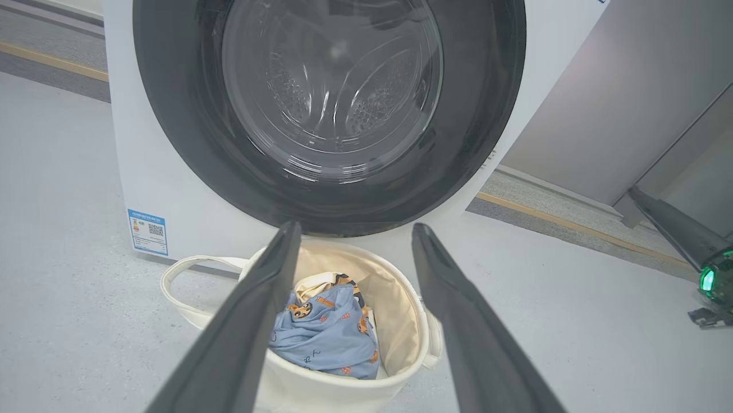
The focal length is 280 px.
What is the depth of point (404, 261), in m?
0.595
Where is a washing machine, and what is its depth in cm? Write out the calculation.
Pixel: (327, 113)
Edges: (115, 133), (519, 133)
Size in the image = 519 - 115 = 404 px
True size ≈ 61.7 cm
Depth = focal length * true size / size in the image = 280 * 61.7 / 404 = 42.8 cm
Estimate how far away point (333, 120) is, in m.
0.446
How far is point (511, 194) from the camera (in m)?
1.422
